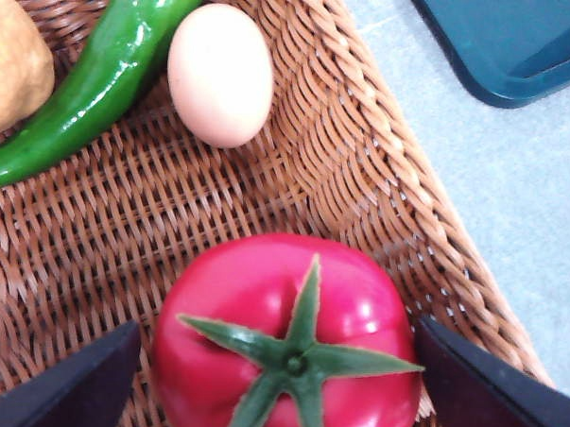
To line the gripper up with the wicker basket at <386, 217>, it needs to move 37 mm right.
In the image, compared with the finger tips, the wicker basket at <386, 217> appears higher.
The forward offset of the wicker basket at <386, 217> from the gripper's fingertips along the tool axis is 40 mm.
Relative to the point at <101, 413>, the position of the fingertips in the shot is higher.
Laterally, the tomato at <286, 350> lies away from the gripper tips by 1 mm right.
